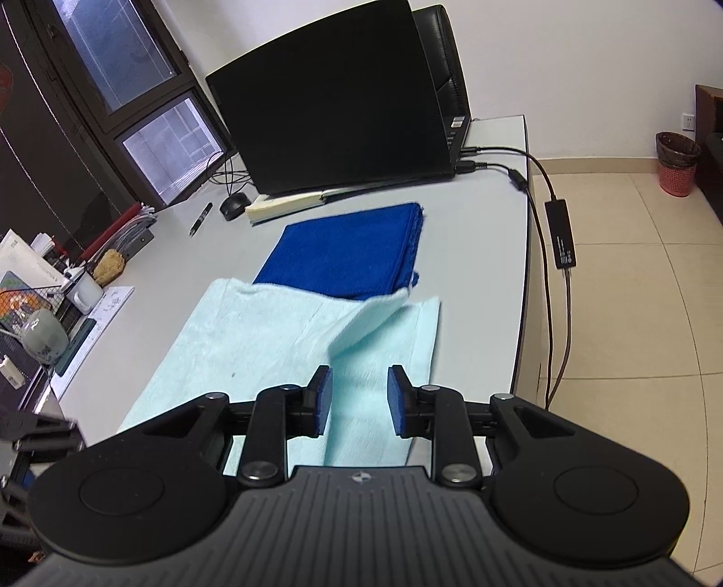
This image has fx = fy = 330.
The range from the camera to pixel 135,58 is 45.6 in.
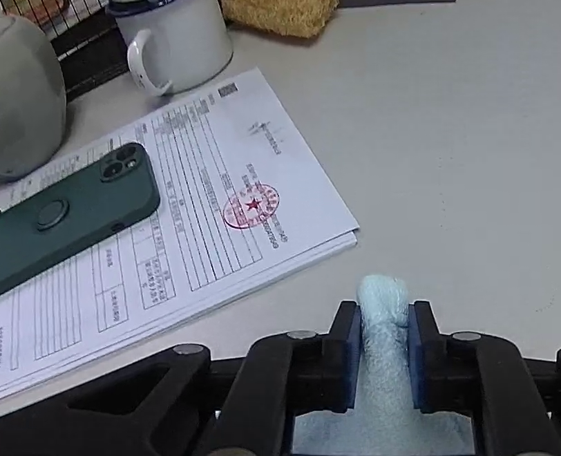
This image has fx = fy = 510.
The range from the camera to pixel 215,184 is 13.4 in.
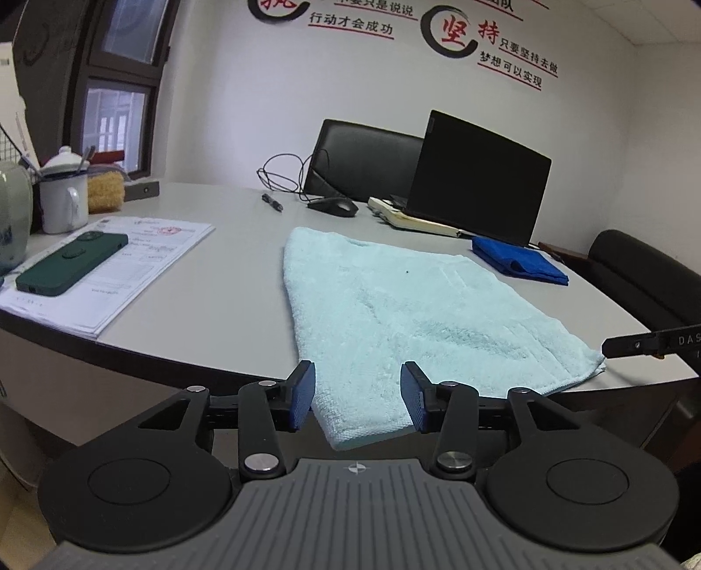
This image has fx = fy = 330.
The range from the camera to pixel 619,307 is 18.1 in.
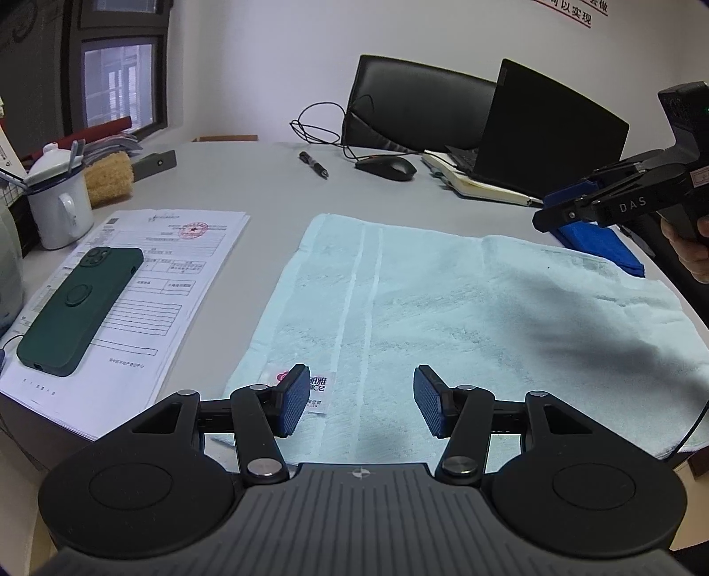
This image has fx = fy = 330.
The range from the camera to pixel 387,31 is 52.4 in.
